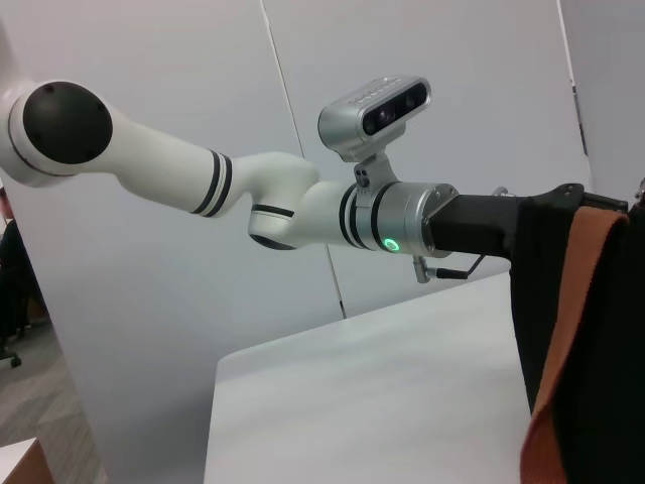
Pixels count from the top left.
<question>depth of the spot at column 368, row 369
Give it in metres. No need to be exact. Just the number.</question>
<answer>0.67</answer>
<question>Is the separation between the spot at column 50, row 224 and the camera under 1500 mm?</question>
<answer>yes</answer>
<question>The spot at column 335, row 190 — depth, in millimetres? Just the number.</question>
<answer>552</answer>
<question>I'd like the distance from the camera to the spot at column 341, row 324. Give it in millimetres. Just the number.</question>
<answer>853</answer>
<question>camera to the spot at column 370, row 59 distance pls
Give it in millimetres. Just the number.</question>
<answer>834</answer>
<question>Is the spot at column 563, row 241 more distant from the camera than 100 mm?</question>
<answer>yes</answer>
